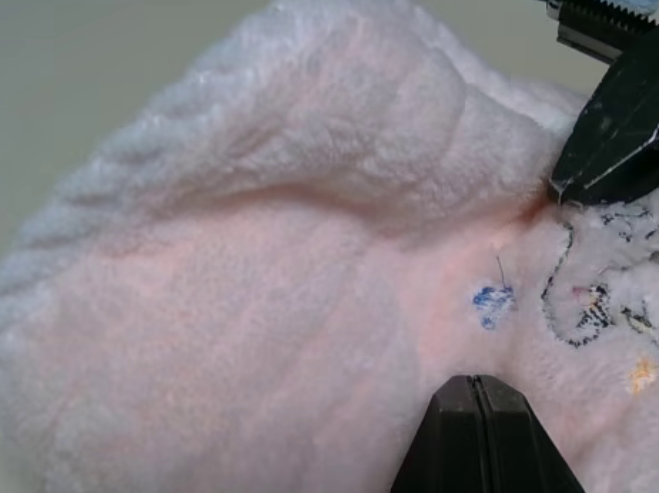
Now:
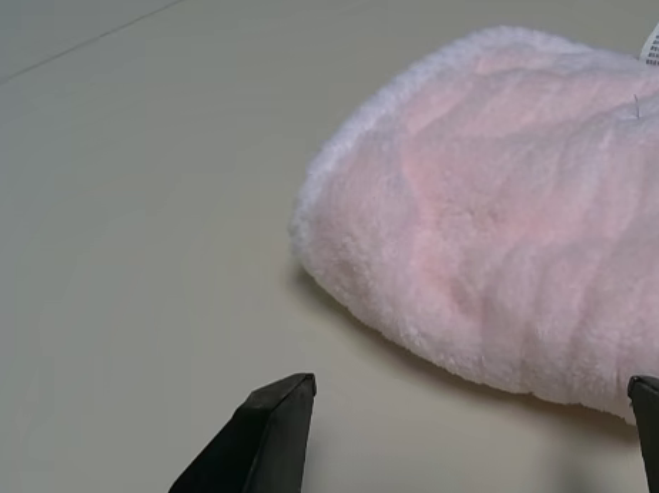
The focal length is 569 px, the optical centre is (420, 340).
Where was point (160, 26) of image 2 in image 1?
out of view
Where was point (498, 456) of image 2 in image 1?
out of view
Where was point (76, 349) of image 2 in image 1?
out of view
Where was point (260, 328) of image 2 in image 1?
out of view
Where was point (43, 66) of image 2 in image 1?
out of view
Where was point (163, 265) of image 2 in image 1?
out of view
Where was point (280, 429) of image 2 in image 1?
on the gripper
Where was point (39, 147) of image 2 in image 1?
out of view
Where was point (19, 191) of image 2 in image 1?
out of view
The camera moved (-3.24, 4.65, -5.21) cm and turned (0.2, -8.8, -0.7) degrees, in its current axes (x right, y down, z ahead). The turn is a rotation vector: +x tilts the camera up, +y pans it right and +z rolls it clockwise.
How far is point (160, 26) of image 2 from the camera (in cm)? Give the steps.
Same point in image 1: out of view, so can't triangulate
Depth ≈ 34.2 cm
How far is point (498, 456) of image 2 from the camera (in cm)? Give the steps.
Same point in image 1: out of view, so can't triangulate
Depth ≈ 16.1 cm
